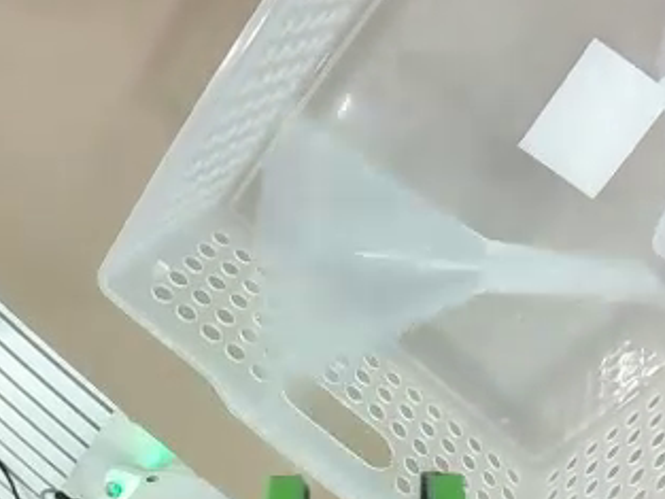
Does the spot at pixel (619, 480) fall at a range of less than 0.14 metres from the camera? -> no
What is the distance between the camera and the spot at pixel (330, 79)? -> The spot at pixel (330, 79) sits about 30.0 centimetres away.
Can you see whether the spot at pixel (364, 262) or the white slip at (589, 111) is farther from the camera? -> The more distant is the spot at pixel (364, 262).
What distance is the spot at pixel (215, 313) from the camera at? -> About 29.8 centimetres.
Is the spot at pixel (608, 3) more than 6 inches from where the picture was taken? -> yes
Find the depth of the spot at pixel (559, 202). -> Somewhere near 29.1 centimetres.
